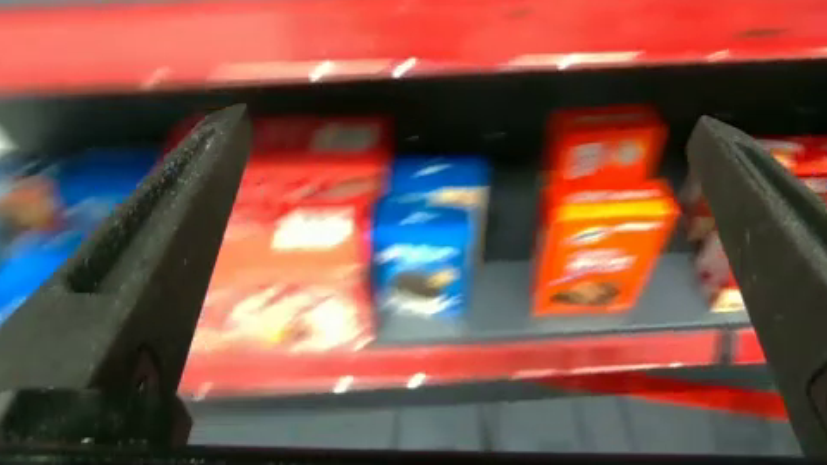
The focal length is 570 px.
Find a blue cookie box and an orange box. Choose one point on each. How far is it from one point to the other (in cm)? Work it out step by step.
Blue cookie box: at (422, 235), depth ≈ 52.1 cm
Orange box: at (610, 224), depth ≈ 48.8 cm
Offset across the image ≈ 16.1 cm
Depth offset = 52.1 - 48.8 = 3.3 cm
Straight-line distance = √(offset across the image² + depth offset²) = √(16.1² + 3.3²) = 16.4 cm
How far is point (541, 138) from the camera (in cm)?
77.8
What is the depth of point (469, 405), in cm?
91.5
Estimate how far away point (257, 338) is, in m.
0.556
